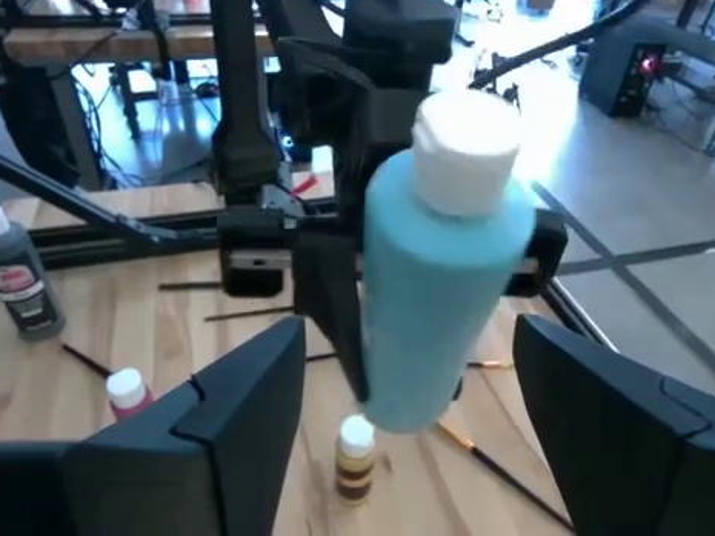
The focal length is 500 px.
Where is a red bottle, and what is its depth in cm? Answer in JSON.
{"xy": [128, 392], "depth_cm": 41.1}
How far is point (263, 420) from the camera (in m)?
0.077
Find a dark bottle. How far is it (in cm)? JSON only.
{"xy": [2, 246], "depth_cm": 48.6}
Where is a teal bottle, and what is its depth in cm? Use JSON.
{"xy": [449, 211], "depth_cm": 13.3}
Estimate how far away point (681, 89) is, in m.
3.298
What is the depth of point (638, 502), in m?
0.067
